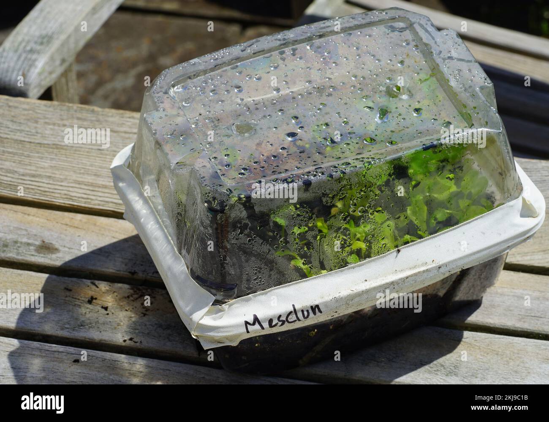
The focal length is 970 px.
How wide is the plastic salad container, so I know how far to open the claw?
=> Around 7.3in.
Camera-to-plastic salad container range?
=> Around 17.8in.
